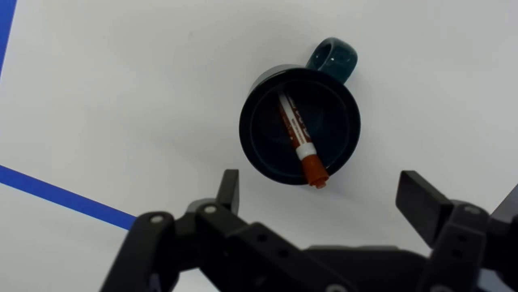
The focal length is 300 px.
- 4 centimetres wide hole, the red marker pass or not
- Yes.
